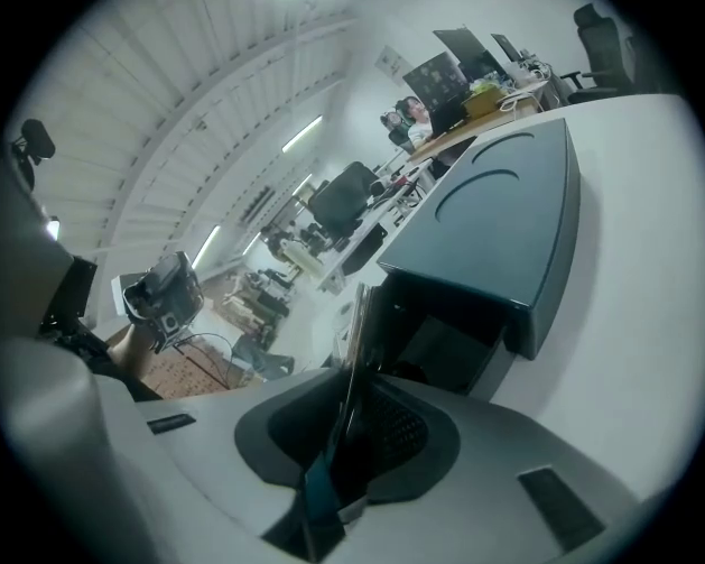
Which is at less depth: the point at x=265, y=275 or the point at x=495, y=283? The closer one is the point at x=495, y=283.
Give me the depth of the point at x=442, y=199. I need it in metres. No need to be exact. 0.18 m from the camera.
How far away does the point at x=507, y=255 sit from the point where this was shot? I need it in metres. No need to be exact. Depth: 0.08 m.
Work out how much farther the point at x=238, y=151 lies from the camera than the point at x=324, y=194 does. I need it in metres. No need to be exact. by 1.73 m
